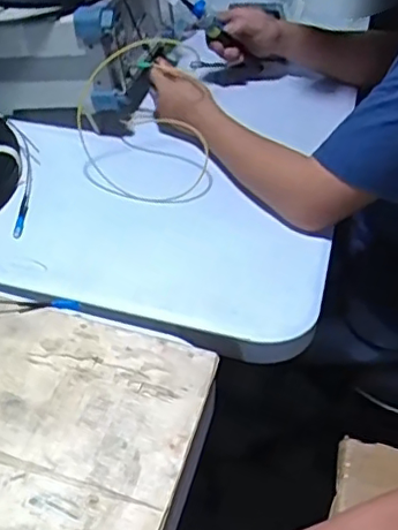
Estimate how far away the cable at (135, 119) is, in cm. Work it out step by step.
Opposite edges: (144, 37), (143, 202)
Actual size ~ 24.6 cm
Size in pixels = sqrt((144 - 143)**2 + (202 - 37)**2) = 165 px
Focal length ~ 650 px
Depth = focal length * actual size / size in pixels = 650 * 24.6 / 165 = 96.9 cm
